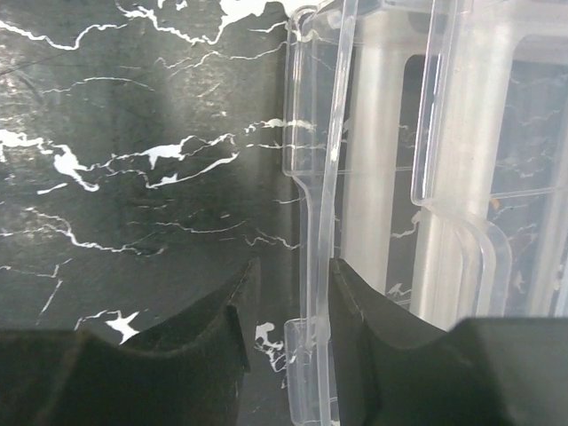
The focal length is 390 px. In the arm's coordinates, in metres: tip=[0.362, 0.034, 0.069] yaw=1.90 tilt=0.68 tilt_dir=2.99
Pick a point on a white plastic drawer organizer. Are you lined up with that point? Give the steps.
White plastic drawer organizer: at (478, 164)
Where the gripper would land if lowered straight down: (256, 227)
Offset right in the picture ≈ 0.136 m
Offset up in the picture ≈ 0.026 m
Picture right, in the arm's axes = (cos(yaw), sin(yaw)) = (cos(1.90), sin(1.90)) = (-0.323, 0.946)
Picture up, in the arm's axes = (-sin(yaw), cos(yaw)) = (-0.946, -0.323)
Move = offset right * picture right + offset up * picture up = 0.136 * (-0.323, 0.946) + 0.026 * (-0.946, -0.323) = (-0.069, 0.120) m
Goal = tip + move = (0.362, 0.034) + (-0.069, 0.120) = (0.293, 0.154) m
Distance to move = sqrt((-0.069)^2 + 0.120^2) = 0.138 m
Lined up (within 0.02 m)? 0.138 >= 0.02, so no
